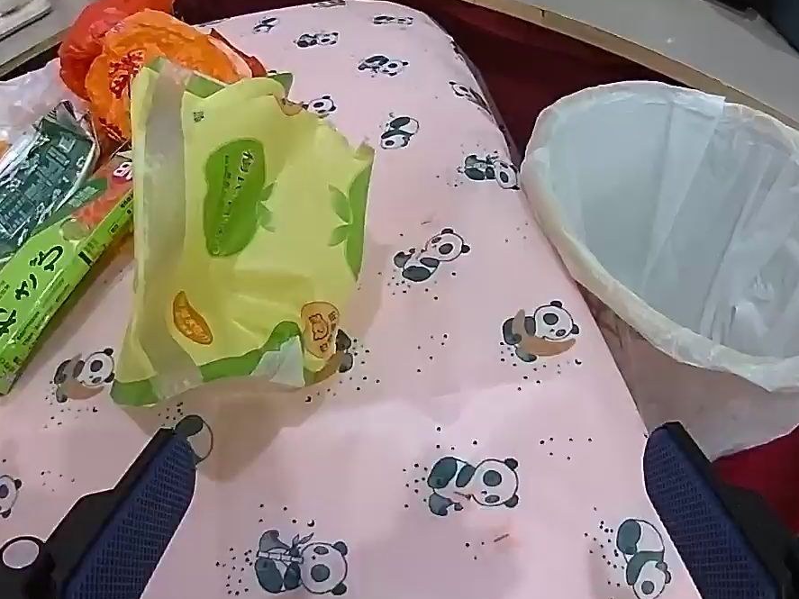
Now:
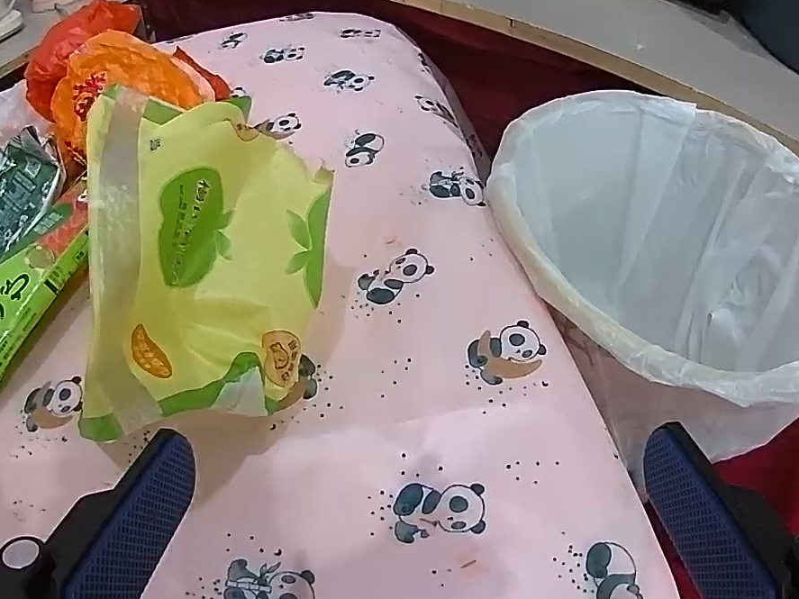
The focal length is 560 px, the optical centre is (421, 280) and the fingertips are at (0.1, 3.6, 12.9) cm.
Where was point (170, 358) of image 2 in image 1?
[211, 325]
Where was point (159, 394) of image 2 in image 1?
[200, 360]
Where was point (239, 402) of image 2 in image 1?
[278, 371]
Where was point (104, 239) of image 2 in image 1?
[150, 205]
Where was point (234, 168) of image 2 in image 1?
[278, 142]
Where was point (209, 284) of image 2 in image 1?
[250, 254]
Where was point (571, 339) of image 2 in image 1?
[603, 320]
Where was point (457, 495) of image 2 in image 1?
[491, 469]
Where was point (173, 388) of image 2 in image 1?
[213, 355]
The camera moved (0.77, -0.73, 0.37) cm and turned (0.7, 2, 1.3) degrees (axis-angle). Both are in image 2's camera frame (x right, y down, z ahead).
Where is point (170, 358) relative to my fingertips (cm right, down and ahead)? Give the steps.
In image 1: (211, 325)
Lens distortion: too large to triangulate
Depth: about 17.5 cm
Right of the camera: about -8.5 cm
Down from the camera: about 2.6 cm
Offset = (right, down, depth) - fingertips = (-8.5, 2.6, 17.5) - (0.1, 3.6, 12.9) = (-8.6, -1.0, 4.6) cm
Would closing now pinch that exact spot? no
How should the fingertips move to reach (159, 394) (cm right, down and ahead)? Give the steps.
In image 1: (200, 360)
Lens distortion: too large to triangulate
Depth: about 16.4 cm
Right of the camera: about -8.4 cm
Down from the camera: about 3.7 cm
Offset = (right, down, depth) - fingertips = (-8.4, 3.7, 16.4) - (0.1, 3.6, 12.9) = (-8.5, 0.1, 3.5) cm
Would closing now pinch that exact spot? no
